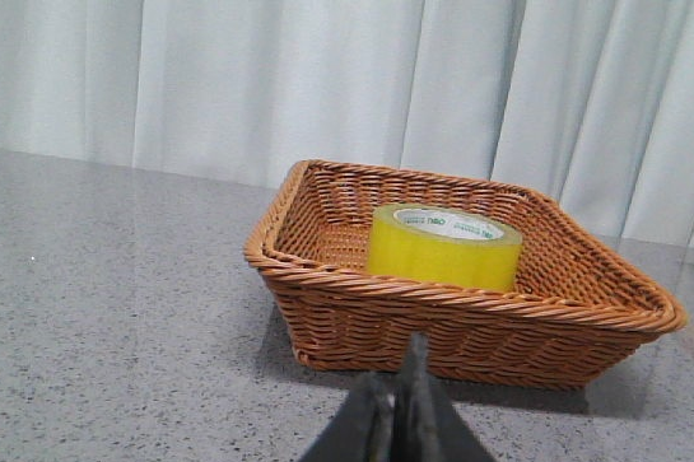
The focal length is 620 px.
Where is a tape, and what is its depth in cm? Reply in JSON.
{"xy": [419, 242], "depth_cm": 40.6}
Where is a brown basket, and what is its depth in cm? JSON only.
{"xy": [583, 308], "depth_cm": 31.5}
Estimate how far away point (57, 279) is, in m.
0.410
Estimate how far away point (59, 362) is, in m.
0.315
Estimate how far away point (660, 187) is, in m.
0.803
